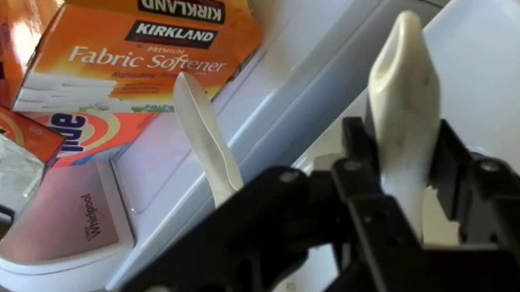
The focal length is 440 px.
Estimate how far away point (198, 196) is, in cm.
53.7
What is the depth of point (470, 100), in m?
0.297
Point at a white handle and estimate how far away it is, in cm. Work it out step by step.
Pixel: (404, 90)
Edges: (374, 126), (439, 125)
Apparent span = √((439 - 374)² + (126 - 125)²) = 65 px
True span ≈ 2.2 cm
Distance from the camera = focal length · true span / apparent span = 440 · 2.2 / 65 = 14.9 cm
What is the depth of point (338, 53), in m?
0.419
